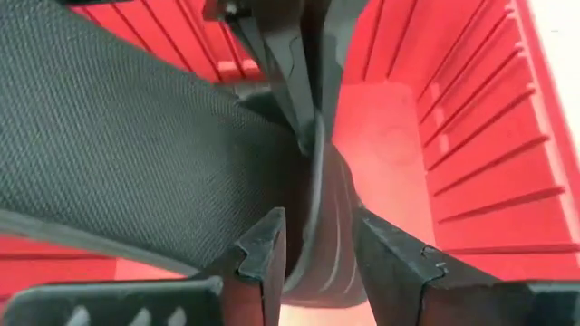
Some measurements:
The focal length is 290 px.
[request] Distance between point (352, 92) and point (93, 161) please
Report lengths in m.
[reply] ~0.325 meters
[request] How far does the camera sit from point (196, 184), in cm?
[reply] ~13.9 centimeters
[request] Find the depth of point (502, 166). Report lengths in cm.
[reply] ~21.4 centimeters
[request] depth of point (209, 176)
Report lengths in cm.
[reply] ~14.5 centimeters
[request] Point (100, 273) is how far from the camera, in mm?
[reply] ~341 millimeters
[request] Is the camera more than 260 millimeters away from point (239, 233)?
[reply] no
